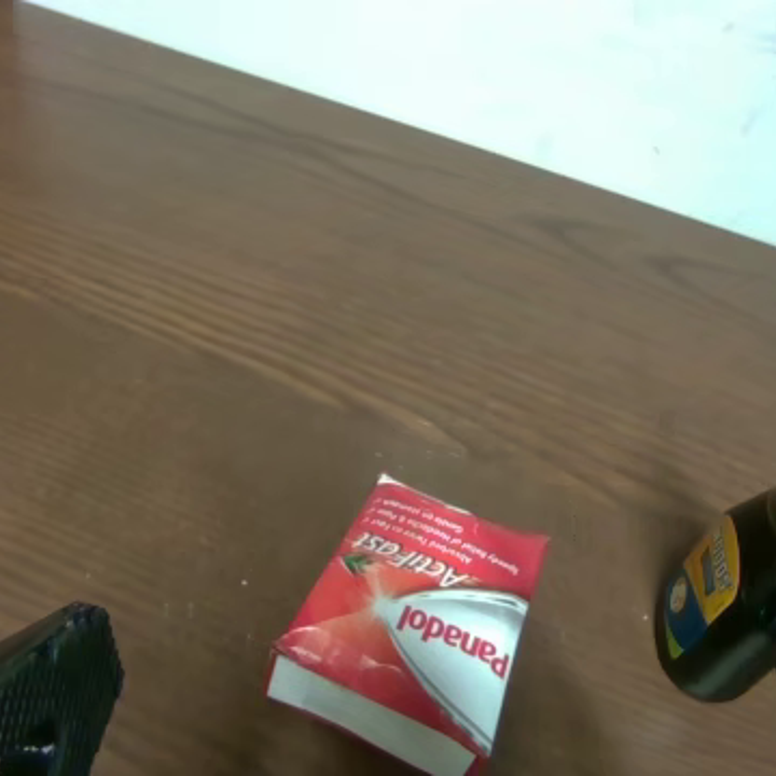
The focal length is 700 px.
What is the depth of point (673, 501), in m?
0.34
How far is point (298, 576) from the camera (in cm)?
26.6
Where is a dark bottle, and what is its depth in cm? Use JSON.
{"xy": [768, 559], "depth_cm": 22.3}
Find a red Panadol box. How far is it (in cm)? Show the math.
Location: (395, 647)
Endpoints: (312, 588), (512, 664)
Span in the image = √((512 − 312)² + (664 − 588)²) = 214 px
Actual span ≈ 6.8 cm
Depth = focal length × actual span / span in the image = 700 × 6.8 / 214 = 22.2 cm
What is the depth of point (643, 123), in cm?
55.5
